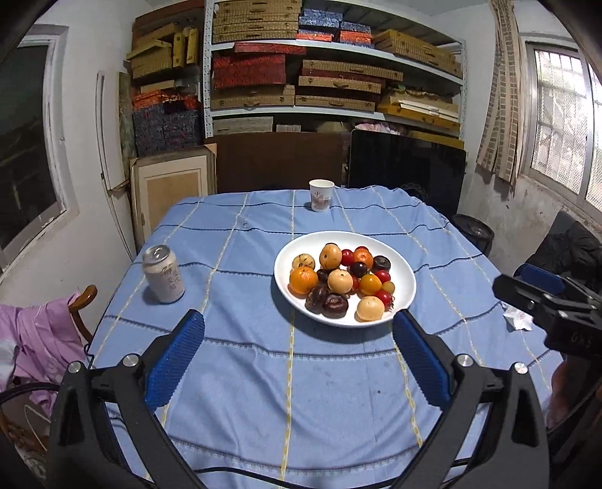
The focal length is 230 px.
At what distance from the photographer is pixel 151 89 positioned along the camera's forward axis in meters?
1.096

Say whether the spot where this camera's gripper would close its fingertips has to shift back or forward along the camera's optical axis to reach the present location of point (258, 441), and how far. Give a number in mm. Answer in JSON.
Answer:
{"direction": "forward", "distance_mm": 58}

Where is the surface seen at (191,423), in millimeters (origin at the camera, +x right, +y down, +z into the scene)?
(-127, 209, 195)

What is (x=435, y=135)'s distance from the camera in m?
1.337

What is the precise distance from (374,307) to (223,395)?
0.795 ft

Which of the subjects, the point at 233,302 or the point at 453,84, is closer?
the point at 233,302

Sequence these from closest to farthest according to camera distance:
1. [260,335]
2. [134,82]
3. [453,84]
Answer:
[260,335], [134,82], [453,84]

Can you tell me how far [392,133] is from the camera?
50.79 inches

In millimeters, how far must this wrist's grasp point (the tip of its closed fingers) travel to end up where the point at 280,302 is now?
259

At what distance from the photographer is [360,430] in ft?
0.656

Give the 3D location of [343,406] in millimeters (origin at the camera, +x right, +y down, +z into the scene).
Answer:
(56, 193, 231)

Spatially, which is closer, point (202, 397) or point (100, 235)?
point (202, 397)

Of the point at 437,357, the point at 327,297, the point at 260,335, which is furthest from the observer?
the point at 327,297

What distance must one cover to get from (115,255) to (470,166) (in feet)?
9.017

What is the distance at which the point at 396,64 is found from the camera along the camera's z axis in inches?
44.93

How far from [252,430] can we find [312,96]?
1.560m

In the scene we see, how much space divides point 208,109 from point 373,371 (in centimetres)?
155.6

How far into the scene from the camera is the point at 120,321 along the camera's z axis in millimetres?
304

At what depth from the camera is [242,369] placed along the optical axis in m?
0.271

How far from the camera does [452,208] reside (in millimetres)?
1595

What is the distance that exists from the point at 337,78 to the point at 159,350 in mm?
1567

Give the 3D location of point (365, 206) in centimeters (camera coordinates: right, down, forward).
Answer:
(21.9, -13.5, 72.2)

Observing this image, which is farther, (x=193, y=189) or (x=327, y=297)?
(x=193, y=189)

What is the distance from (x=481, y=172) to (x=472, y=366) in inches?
77.14

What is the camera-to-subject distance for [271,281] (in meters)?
0.425

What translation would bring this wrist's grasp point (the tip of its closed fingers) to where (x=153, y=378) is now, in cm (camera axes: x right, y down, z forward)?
(-4.9, 1.0, -7.2)

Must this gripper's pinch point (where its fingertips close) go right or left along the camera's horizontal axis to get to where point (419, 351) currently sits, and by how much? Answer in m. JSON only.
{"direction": "right", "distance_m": 0.050}
